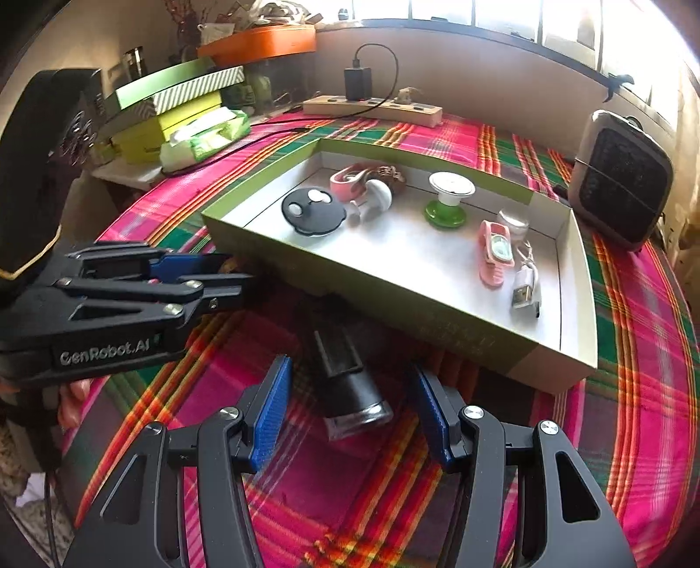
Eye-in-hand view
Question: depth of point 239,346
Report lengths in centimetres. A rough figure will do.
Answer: 14 centimetres

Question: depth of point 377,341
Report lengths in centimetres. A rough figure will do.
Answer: 13 centimetres

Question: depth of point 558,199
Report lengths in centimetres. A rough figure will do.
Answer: 22 centimetres

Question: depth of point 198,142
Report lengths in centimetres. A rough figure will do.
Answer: 28 centimetres

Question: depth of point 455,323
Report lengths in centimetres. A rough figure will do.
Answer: 11 centimetres

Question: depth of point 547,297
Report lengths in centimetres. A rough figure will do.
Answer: 14 centimetres

